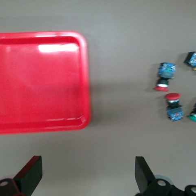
Prompt: depth of the spot at (x=40, y=138) relative to the spot at (x=85, y=51), how much more
[A] 7.2 centimeters [B] 13.9 centimeters
Response: A

Prompt: closest to cam between the red tray seen at (x=28, y=81) and the spot at (x=64, y=167)?
[A] the spot at (x=64, y=167) [B] the red tray seen at (x=28, y=81)
Response: B

Prompt: How far does the camera sit from the spot at (x=8, y=158)?
[A] 48.5 centimeters [B] 32.5 centimeters
Response: A

Prompt: Is the spot at (x=181, y=158) at a shallower depth than the spot at (x=151, y=67)?
[A] Yes [B] No
Response: B

Prompt: Can you measure the red tray seen at (x=28, y=81) to the spot at (x=151, y=67)?
[A] 34.9 centimeters [B] 297.6 centimeters [C] 71.4 centimeters [D] 145.7 centimeters
Response: A

Prompt: What is the depth value of the spot at (x=108, y=172)?
[A] 103.7 centimeters [B] 206.9 centimeters [C] 52.0 centimeters [D] 412.9 centimeters
Response: C

